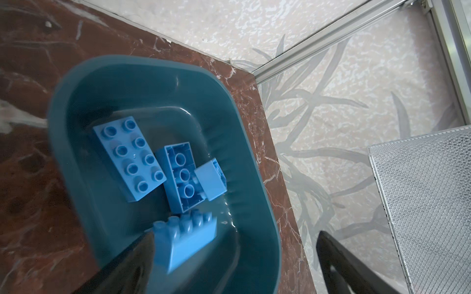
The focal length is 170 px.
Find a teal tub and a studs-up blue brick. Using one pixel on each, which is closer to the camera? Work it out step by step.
Teal tub: pixel (182, 107), depth ≈ 20.7 cm
Studs-up blue brick: pixel (120, 136), depth ≈ 13.5 cm
Comparison: 13.5 < 20.7
Closer: studs-up blue brick
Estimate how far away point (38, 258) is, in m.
0.10
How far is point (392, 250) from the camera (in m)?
0.40
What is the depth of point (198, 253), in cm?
19.0
